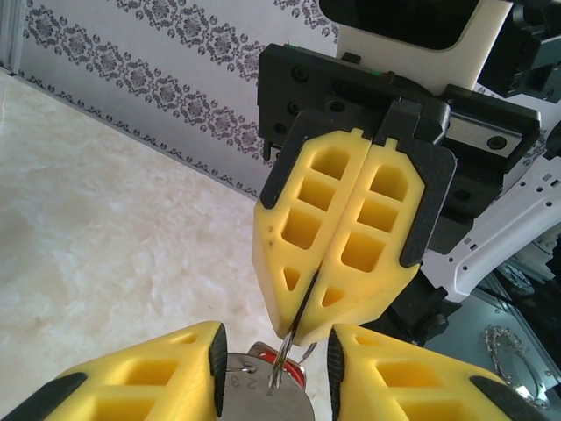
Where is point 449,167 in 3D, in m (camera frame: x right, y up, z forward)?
(0.053, 0.014, 0.104)

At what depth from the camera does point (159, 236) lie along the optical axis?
47.4cm

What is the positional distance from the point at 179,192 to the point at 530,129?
516 mm

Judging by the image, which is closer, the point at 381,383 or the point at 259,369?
the point at 381,383

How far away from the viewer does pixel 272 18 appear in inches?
23.06

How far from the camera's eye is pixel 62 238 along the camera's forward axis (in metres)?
0.40

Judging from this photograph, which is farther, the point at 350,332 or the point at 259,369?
the point at 259,369

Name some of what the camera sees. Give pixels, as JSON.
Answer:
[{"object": "key", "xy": [297, 380]}]

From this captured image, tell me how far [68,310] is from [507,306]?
98.2cm

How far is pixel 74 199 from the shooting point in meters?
0.45

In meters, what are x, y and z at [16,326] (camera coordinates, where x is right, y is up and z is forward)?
(-0.230, -0.101, 0.303)

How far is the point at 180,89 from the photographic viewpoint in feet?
2.17

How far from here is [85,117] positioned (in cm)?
60.0

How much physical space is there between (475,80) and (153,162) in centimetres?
55.8

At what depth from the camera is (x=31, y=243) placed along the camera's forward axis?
14.57 inches

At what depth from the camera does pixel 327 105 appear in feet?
0.40

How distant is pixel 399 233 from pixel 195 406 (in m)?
0.07

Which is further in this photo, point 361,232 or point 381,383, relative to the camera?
point 361,232
